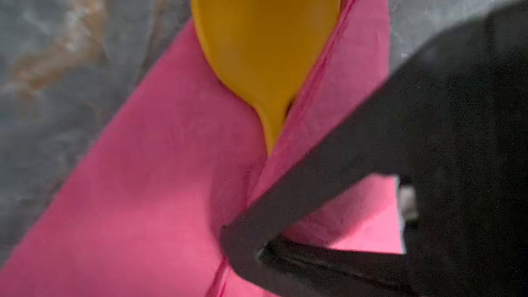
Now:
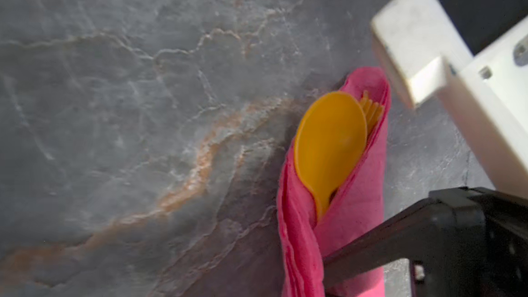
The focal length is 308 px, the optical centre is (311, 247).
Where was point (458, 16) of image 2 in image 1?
out of view
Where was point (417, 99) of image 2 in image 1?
moved
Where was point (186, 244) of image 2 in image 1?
[84, 146]
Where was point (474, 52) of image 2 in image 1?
out of view
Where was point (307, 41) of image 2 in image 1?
out of view
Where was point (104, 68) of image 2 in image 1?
out of view
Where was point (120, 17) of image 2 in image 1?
out of view
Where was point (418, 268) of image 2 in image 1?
moved
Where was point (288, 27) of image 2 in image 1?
out of view
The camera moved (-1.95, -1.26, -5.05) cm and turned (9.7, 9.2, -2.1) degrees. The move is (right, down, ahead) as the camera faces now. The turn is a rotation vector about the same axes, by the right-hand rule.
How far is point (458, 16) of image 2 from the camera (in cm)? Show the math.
Match in image 1: out of view, so can't triangulate
Depth by eye ≈ 9.8 cm
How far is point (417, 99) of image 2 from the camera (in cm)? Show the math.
Match in image 1: it moved, so can't triangulate
Depth by eye ≈ 11.1 cm
